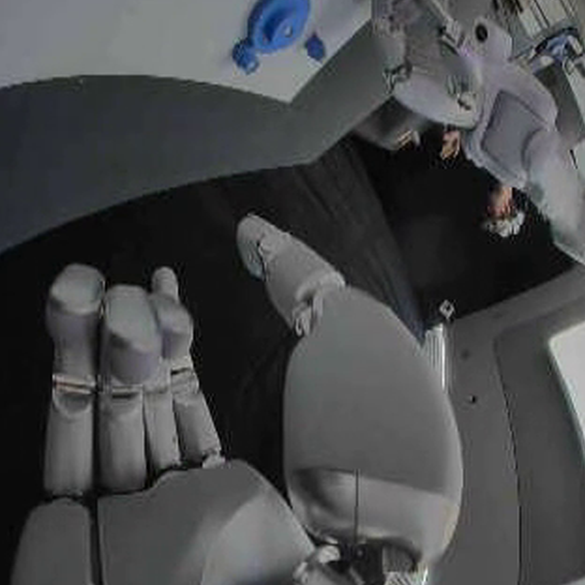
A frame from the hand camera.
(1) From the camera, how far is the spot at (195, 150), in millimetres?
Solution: 308 millimetres
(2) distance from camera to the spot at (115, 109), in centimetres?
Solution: 15.2 centimetres
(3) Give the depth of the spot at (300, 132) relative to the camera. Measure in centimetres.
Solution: 50.3 centimetres
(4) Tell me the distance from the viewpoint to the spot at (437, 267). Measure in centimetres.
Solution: 303.3 centimetres
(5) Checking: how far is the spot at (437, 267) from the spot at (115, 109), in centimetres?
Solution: 350.7 centimetres
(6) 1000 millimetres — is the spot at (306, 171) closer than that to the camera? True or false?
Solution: false
